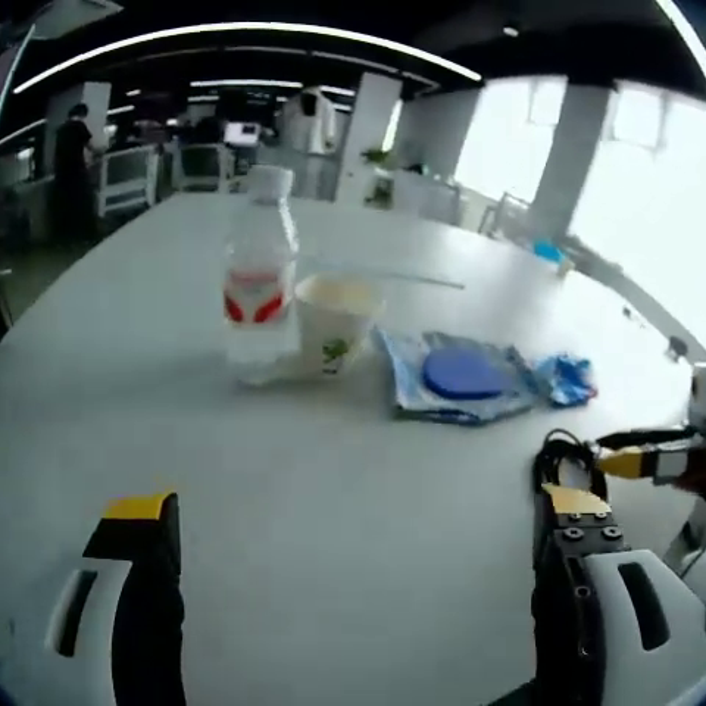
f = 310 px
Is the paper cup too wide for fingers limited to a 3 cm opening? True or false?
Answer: True.
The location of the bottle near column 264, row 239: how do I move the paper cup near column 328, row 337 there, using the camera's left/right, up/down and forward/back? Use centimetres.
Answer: left 4.1 / up 6.3 / back 5.3
